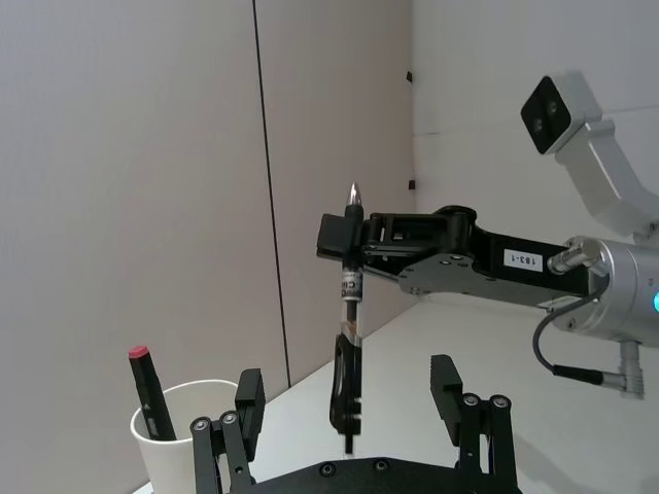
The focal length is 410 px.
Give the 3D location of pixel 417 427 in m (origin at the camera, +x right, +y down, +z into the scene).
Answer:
(0.101, 0.218, 0.472)

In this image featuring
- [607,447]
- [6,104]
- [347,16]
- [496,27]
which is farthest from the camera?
[496,27]

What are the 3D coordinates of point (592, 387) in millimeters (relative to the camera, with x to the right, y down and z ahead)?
(361, 201, 555)

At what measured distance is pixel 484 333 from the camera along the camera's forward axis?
2.414 ft

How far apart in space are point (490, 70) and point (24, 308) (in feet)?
2.336

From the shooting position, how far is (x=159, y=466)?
0.291 metres

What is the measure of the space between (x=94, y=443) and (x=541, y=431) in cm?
47.1

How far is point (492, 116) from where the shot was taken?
69.3 cm

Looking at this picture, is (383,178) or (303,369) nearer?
(303,369)

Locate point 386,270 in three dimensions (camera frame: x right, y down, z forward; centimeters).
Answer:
(3.3, 1.7, 24.7)

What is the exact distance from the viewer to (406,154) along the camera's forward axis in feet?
2.574

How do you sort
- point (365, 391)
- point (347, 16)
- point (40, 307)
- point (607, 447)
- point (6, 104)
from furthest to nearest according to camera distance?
1. point (347, 16)
2. point (365, 391)
3. point (607, 447)
4. point (40, 307)
5. point (6, 104)

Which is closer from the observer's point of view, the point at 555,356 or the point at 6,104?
the point at 6,104

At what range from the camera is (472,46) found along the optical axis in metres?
0.691

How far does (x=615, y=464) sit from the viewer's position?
41.5 centimetres

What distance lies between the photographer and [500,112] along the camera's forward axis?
683 millimetres

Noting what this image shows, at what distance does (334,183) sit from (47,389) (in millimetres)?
427

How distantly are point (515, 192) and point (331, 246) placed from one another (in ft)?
1.886

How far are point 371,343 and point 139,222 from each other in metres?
0.452

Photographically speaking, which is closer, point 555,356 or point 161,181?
point 161,181

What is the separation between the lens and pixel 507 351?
2.180 feet

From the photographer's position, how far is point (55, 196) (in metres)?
0.324

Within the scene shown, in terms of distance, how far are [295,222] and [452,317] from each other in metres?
0.433
